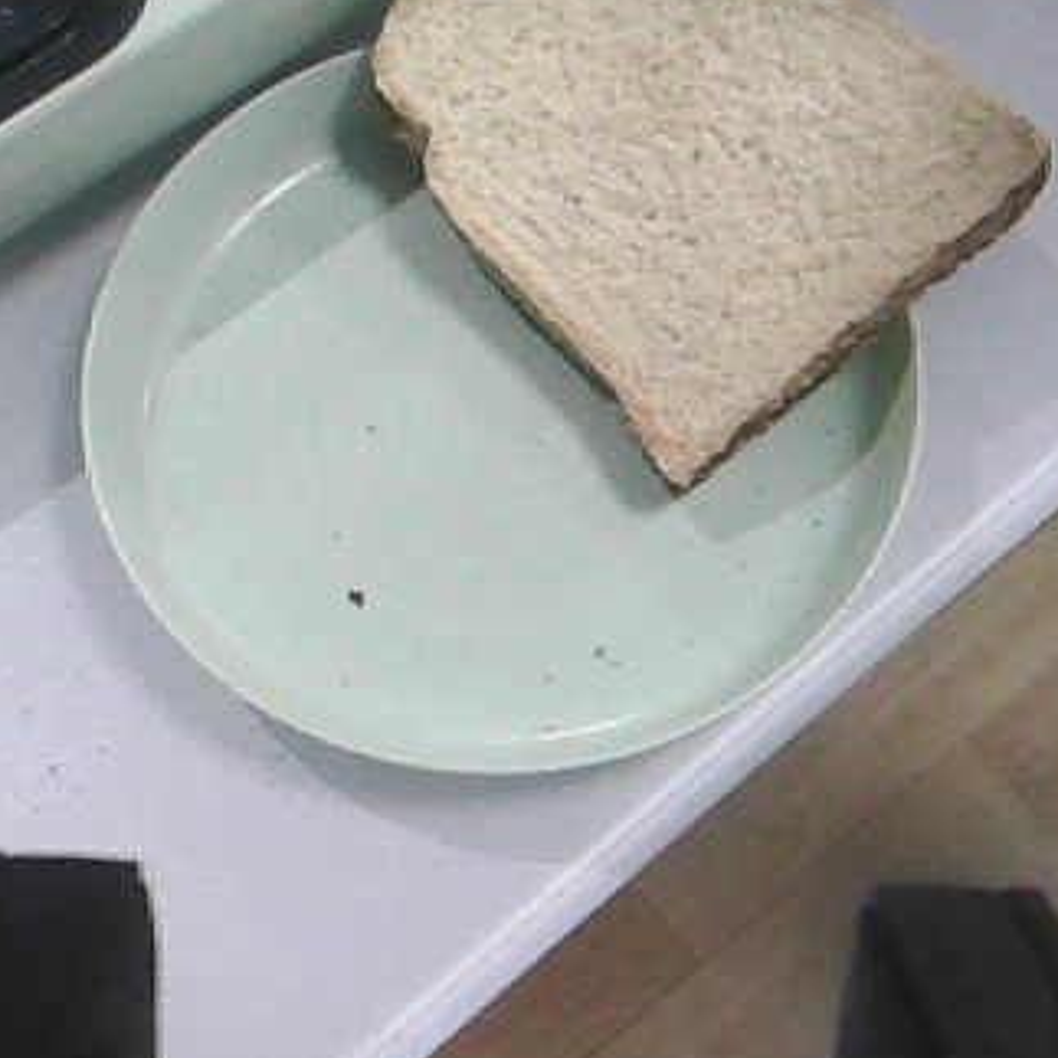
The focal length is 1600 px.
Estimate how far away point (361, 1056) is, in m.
0.329
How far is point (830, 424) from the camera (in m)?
0.369
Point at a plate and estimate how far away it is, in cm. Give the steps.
Pixel: (375, 506)
Opposite edges: (107, 283), (819, 631)
Span in the image = √((819 − 107)² + (631 − 283)²) = 792 px
Physical span ≈ 17.6 cm
Depth = focal length × physical span / span in the image = 1600 × 17.6 / 792 = 35.6 cm
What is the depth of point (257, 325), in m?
0.379
